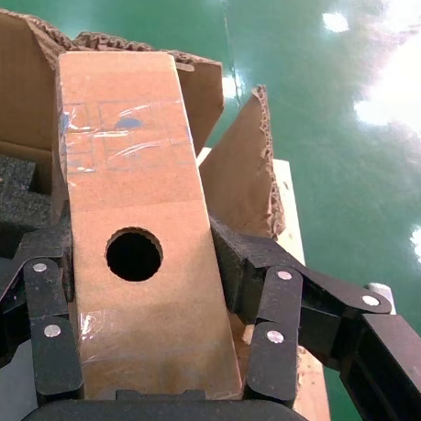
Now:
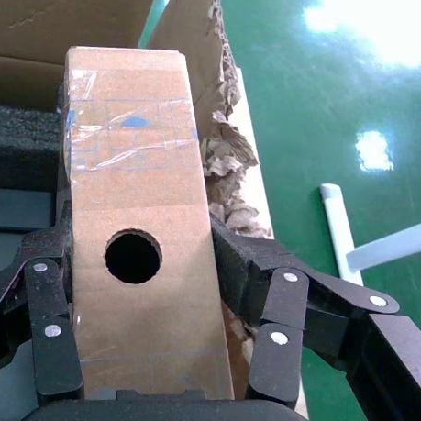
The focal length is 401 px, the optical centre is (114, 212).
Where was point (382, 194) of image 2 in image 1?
out of view
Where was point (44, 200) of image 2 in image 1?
hidden
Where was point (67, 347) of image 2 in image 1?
on the gripper
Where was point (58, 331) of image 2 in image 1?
on the gripper
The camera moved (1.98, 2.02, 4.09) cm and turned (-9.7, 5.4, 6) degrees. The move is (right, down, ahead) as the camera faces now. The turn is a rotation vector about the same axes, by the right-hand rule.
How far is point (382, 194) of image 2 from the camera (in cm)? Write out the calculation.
In image 1: out of view, so can't triangulate
Depth by eye ≈ 171.4 cm
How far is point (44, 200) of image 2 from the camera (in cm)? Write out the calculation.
In image 1: hidden, so can't triangulate
Depth by eye ≈ 40.6 cm
